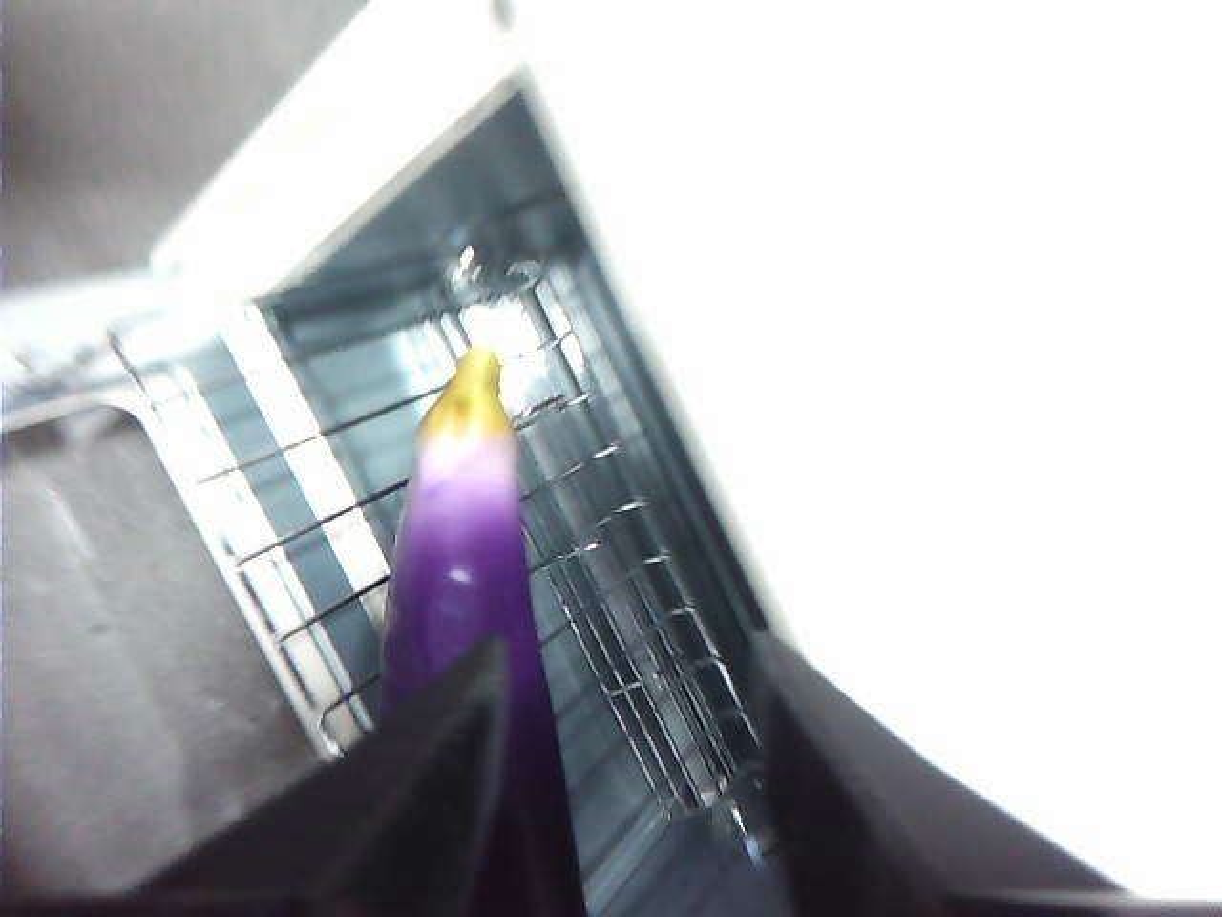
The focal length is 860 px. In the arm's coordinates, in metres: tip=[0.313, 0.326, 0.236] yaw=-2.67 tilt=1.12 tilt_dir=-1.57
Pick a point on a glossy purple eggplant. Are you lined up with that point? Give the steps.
Glossy purple eggplant: pixel (461, 581)
Where the gripper would land, going straight down: (125, 827)
Error right in the picture ≈ 0.029 m
Error up in the picture ≈ 0.049 m
Picture right, in the arm's axes = (cos(yaw), sin(yaw)) = (cos(-2.67), sin(-2.67)) = (-0.891, -0.454)
Picture up, in the arm's axes = (-sin(yaw), cos(yaw)) = (0.454, -0.891)
Move = error right × picture right + error up × picture up = 0.029 × (-0.891, -0.454) + 0.049 × (0.454, -0.891) = (-0.004, -0.057) m
New position = tip + move = (0.313, 0.326) + (-0.004, -0.057) = (0.309, 0.269) m
Length of the move = √((-0.004)² + (-0.057)²) = 0.057 m
Lined up (within 0.02 m)? 0.057 ≥ 0.02, so no
